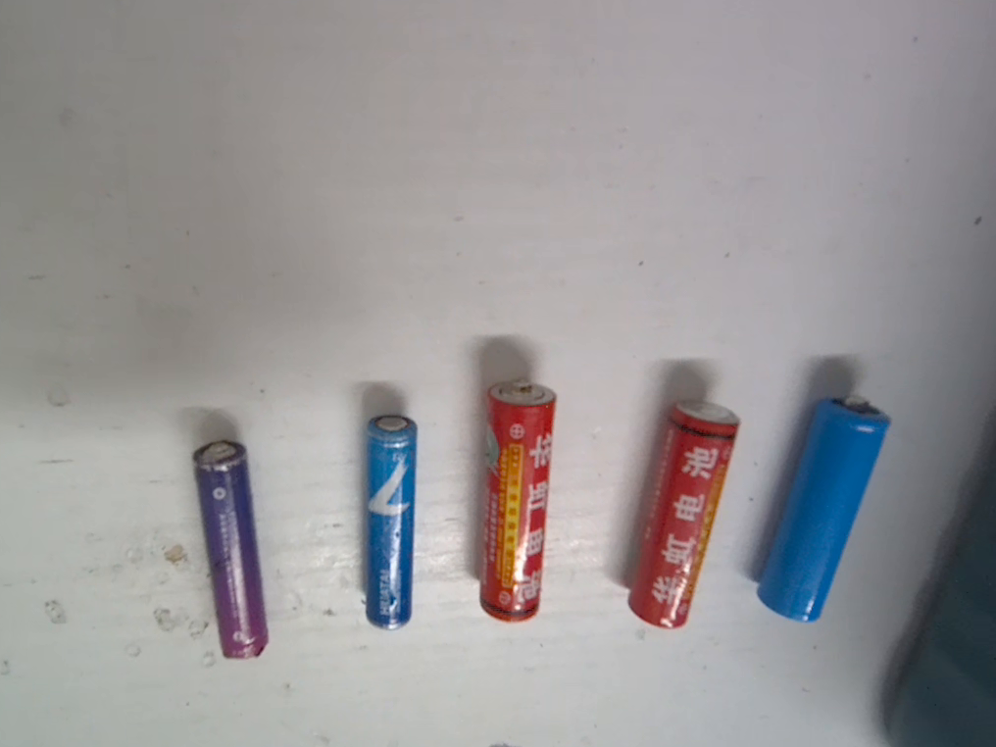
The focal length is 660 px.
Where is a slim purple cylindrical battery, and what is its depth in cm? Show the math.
Position in the image: (223, 473)
Edges: (218, 442), (245, 658)
Size in the image = √((245 - 218)² + (658 - 442)²) = 218 px
Real size ≈ 4.3 cm
Depth = focal length × real size / size in the image = 660 × 4.3 / 218 = 13.0 cm
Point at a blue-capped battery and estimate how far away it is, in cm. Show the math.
Position in the image: (850, 424)
Edges: (780, 614), (858, 398)
Size in the image = √((858 - 780)² + (614 - 398)²) = 230 px
Real size ≈ 5.0 cm
Depth = focal length × real size / size in the image = 660 × 5.0 / 230 = 14.3 cm
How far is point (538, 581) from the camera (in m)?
0.139
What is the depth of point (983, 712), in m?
0.155
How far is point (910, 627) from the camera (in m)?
0.180
